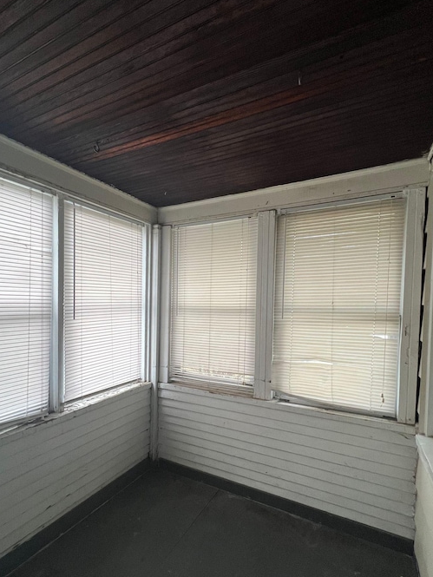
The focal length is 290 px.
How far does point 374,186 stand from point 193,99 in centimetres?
146

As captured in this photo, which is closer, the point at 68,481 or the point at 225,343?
the point at 68,481

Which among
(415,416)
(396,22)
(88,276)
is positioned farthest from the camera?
(88,276)

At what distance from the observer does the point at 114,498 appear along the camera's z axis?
7.64 feet

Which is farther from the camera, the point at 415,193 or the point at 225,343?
the point at 225,343

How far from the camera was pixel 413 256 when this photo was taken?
2.08 meters

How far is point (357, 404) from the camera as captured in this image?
219cm

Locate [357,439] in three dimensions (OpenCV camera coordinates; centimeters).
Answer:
(104, 113, 210)

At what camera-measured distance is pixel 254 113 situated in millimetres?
1629

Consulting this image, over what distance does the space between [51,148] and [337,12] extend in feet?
5.80

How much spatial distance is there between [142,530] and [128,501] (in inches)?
14.3

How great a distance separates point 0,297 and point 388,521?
305cm

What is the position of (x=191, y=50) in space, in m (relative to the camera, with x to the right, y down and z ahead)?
(-0.11, -0.94, 1.25)

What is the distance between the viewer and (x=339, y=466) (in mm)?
2128

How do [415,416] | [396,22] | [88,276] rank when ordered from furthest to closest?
[88,276]
[415,416]
[396,22]

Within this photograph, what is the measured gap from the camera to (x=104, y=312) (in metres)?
2.52

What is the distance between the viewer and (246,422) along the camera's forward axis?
8.13 ft

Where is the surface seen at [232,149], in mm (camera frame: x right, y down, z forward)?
(99, -887, 1994)

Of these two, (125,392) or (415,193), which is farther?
(125,392)

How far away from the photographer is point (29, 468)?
69.4 inches

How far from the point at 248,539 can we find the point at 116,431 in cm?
136

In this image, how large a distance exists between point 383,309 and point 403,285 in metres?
0.21

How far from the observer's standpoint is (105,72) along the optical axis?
1.36m
